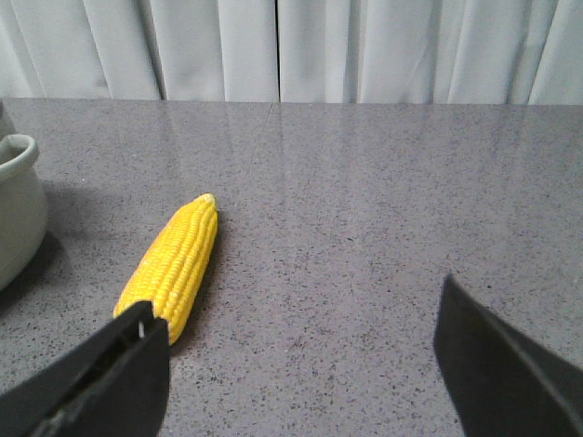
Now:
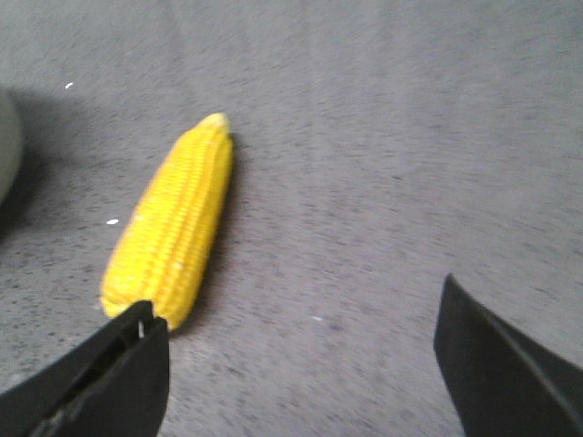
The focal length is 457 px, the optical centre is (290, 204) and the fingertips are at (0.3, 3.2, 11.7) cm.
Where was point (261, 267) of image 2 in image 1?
[239, 305]
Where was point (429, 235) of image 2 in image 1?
[372, 278]
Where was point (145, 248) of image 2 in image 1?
[150, 281]
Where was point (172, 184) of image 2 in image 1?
[172, 239]
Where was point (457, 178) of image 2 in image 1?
[395, 237]
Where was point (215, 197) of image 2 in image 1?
[204, 250]
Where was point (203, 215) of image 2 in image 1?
[194, 261]
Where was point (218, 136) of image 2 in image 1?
[208, 208]
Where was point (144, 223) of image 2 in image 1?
[149, 265]
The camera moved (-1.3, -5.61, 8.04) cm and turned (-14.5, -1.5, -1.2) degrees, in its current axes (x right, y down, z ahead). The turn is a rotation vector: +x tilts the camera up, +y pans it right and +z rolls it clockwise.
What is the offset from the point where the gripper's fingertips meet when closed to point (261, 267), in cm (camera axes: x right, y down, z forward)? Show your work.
In image 1: (239, 305)
Lens distortion: small
With the camera's turn undone = (239, 305) rotated by (14.5, 1.5, 1.2) degrees = (251, 187)
Parallax in y = 187 − 267 = -80 px
Pixels from centre = 187 − 204 = -17 px
Depth = (focal length × move down − pixels from centre × move ahead) / parallax = (457 × (-5.61) − (-17) × 8.04) / (-80) = (-2563.77 − (-136.68)) / (-80) = -2427.09 / (-80) = 30.3 cm
Right of the camera = (x − centre x) × depth / focal length = (261 − 290) × 30.3 / 457 = -1.9 cm
Down from the camera = (y − centre y) × depth / focal length = (267 − 204) × 30.3 / 457 = 4.2 cm
Offset = (right, down, depth) − fingertips = (-1.9, 4.2, 30.3) − (0.3, 3.2, 11.7) = (-2.2, 1.0, 18.6) cm
Would the fingertips close on that exact spot? no
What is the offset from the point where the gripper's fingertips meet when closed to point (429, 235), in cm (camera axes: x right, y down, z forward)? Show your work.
In image 1: (372, 278)
Lens distortion: small
With the camera's turn undone = (372, 278) rotated by (14.5, 1.5, 1.2) degrees = (383, 163)
Parallax in y = 163 − 235 = -72 px
Pixels from centre = 163 − 204 = -41 px
Depth = (focal length × move down − pixels from centre × move ahead) / parallax = (457 × (-5.61) − (-41) × 8.04) / (-72) = (-2563.77 − (-329.64)) / (-72) = -2234.13 / (-72) = 31.0 cm
Right of the camera = (x − centre x) × depth / focal length = (429 − 290) × 31.0 / 457 = 9.4 cm
Down from the camera = (y − centre y) × depth / focal length = (235 − 204) × 31.0 / 457 = 2.1 cm
Offset = (right, down, depth) − fingertips = (9.4, 2.1, 31.0) − (0.3, 3.2, 11.7) = (9.1, -1.1, 19.3) cm
Would the fingertips close on that exact spot? no
